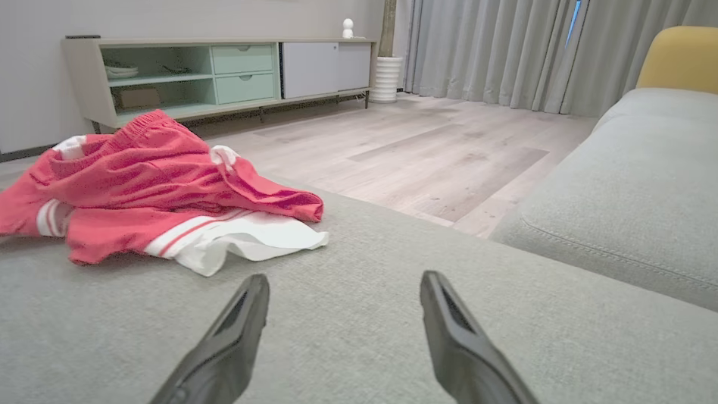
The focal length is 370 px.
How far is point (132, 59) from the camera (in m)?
1.872
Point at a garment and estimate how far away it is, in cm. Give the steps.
Location: (137, 191)
Endpoints: (19, 178), (323, 205)
Span in the image = √((323 − 19)² + (205 − 178)²) = 305 px
Physical span ≈ 28.8 cm
Depth = focal length × physical span ÷ span in the image = 370 × 28.8 ÷ 305 = 34.9 cm
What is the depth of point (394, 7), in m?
3.004
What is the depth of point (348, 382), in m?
0.198
